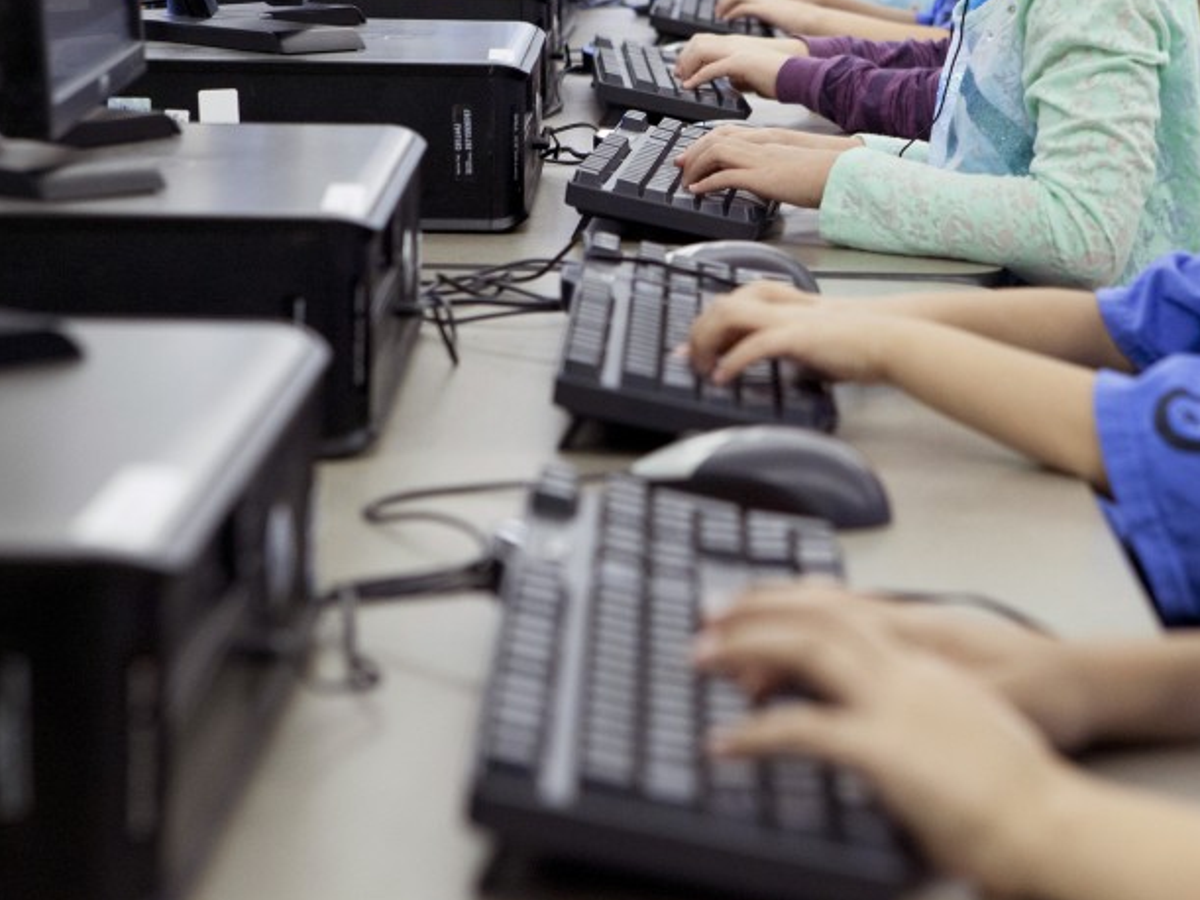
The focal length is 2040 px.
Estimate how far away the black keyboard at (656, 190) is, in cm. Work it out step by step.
Endpoints: (567, 181), (780, 217)
Real size ≈ 17.6 cm
Apparent size = √((780 − 567)² + (217 − 181)²) = 216 px
Depth = focal length × real size / apparent size = 2040 × 17.6 / 216 = 166.2 cm
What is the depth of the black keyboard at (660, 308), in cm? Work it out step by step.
Endpoints: (553, 391), (832, 391)
Real size ≈ 15.9 cm
Apparent size = 832 − 553 = 279 px
Depth = focal length × real size / apparent size = 2040 × 15.9 / 279 = 116.3 cm
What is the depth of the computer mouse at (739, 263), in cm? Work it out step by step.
Endpoints: (672, 251), (817, 285)
Real size ≈ 10.5 cm
Apparent size = √((817 − 672)² + (285 − 251)²) = 149 px
Depth = focal length × real size / apparent size = 2040 × 10.5 / 149 = 143.8 cm
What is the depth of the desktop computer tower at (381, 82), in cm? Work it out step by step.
Endpoints: (127, 95), (542, 108)
Real size ≈ 34.3 cm
Apparent size = √((542 − 127)² + (108 − 95)²) = 415 px
Depth = focal length × real size / apparent size = 2040 × 34.3 / 415 = 168.6 cm
